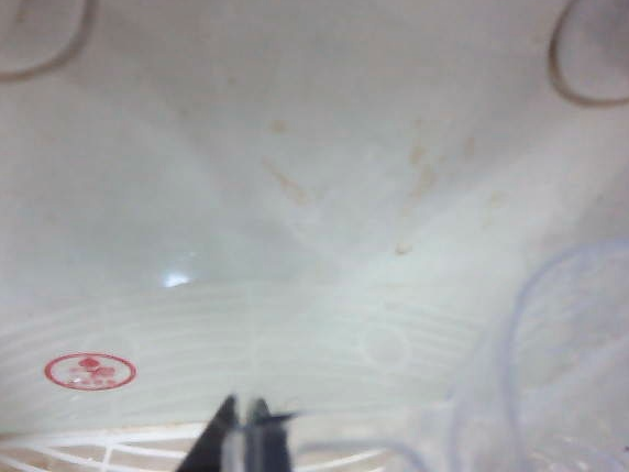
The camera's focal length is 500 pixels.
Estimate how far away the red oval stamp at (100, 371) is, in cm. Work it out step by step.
True span ≈ 2.7 cm
Opposite edges: (44, 371), (135, 371)
Apparent span = 135 - 44 = 91 px
Depth = focal length × true span / apparent span = 500 × 2.7 / 91 = 14.8 cm
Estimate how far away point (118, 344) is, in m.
0.143
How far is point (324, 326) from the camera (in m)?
0.145
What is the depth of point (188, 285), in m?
0.124
